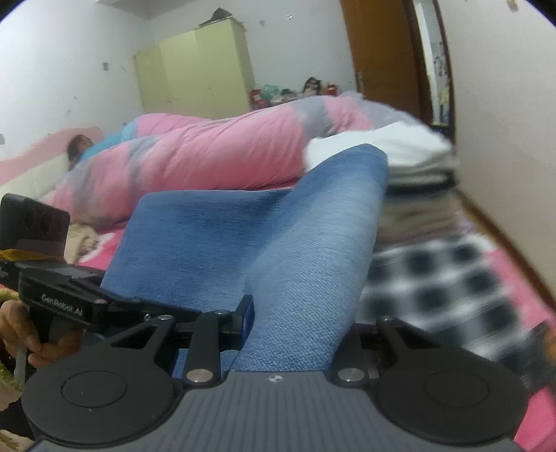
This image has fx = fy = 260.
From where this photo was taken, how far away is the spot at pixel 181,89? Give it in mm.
2009 mm

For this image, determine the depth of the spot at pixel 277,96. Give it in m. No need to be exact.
2.18 m

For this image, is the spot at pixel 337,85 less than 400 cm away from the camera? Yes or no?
yes

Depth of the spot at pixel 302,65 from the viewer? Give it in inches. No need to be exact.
83 in

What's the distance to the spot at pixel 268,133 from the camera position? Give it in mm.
777 mm

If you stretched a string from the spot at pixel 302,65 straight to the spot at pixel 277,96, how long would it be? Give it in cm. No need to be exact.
43 cm

